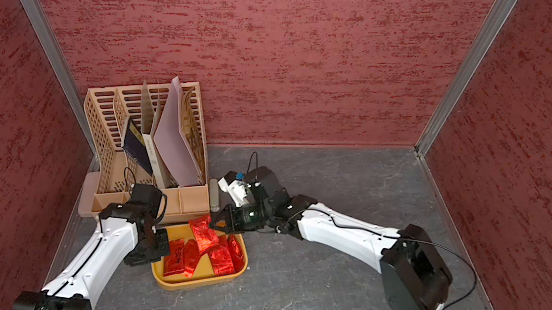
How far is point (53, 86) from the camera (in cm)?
100.2
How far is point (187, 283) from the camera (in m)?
0.828
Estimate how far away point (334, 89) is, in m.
1.083
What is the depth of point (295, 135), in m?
1.245
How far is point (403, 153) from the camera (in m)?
1.224
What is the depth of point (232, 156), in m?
1.208
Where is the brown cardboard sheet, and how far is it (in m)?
(146, 98), 1.019 m
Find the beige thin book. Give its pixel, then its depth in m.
(158, 177), 0.954 m
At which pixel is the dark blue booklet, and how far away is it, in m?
(134, 139), 0.973 m
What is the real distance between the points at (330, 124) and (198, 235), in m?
0.651
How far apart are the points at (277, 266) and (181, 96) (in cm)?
54.8
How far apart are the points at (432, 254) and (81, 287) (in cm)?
51.5
